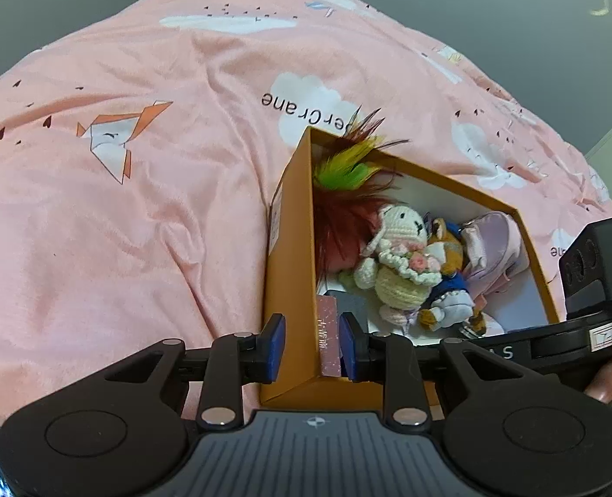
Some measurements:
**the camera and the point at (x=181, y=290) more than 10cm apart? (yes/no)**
yes

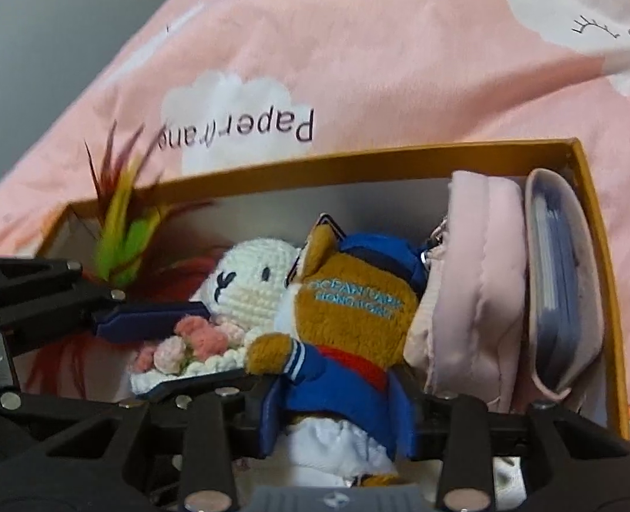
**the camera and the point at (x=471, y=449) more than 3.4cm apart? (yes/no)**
yes

